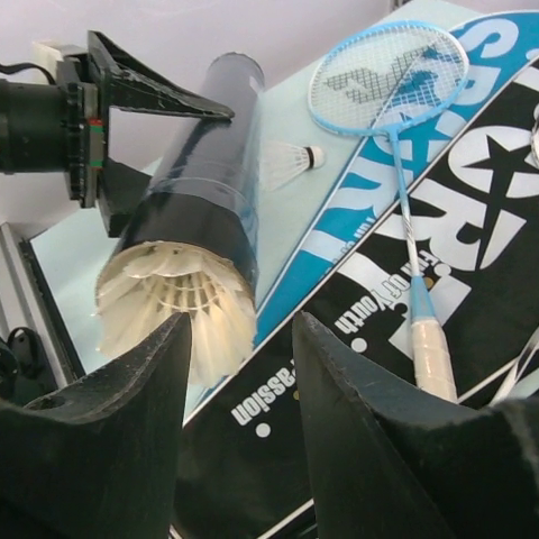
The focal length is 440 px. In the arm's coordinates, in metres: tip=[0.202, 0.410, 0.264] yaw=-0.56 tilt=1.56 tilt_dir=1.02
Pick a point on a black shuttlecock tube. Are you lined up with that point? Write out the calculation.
Black shuttlecock tube: at (198, 202)
Where the gripper would land if lowered vertically: (325, 478)
Offset right in the image ≈ -0.020 m
Offset up in the image ≈ 0.064 m
Image right, in the arm's axes = (cos(yaw), sin(yaw)) = (cos(-0.56), sin(-0.56)) = (0.847, -0.531)
Image up, in the arm's axes = (-sin(yaw), cos(yaw)) = (0.531, 0.847)
Move = offset right × image right + offset up × image up = -0.020 × (0.847, -0.531) + 0.064 × (0.531, 0.847) = (0.017, 0.065) m
Target = tip + move = (0.202, 0.410) + (0.017, 0.065) = (0.219, 0.475) m
Length of the move = √(0.017² + 0.065²) = 0.067 m
Lined up (within 0.02 m)? 0.067 ≥ 0.02, so no
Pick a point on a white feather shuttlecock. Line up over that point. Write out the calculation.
White feather shuttlecock: at (157, 280)
Where the gripper would land if lowered vertically: (325, 478)
Offset right in the image ≈ -0.039 m
Offset up in the image ≈ 0.031 m
Image right, in the arm's axes = (cos(yaw), sin(yaw)) = (cos(-0.56), sin(-0.56)) = (0.847, -0.531)
Image up, in the arm's axes = (-sin(yaw), cos(yaw)) = (0.531, 0.847)
Move = offset right × image right + offset up × image up = -0.039 × (0.847, -0.531) + 0.031 × (0.531, 0.847) = (-0.017, 0.047) m
Target = tip + move = (0.202, 0.410) + (-0.017, 0.047) = (0.185, 0.457) m
Length of the move = √((-0.017)² + 0.047²) = 0.050 m
Lined up before moving (within 0.02 m)? 0.050 ≥ 0.02, so no
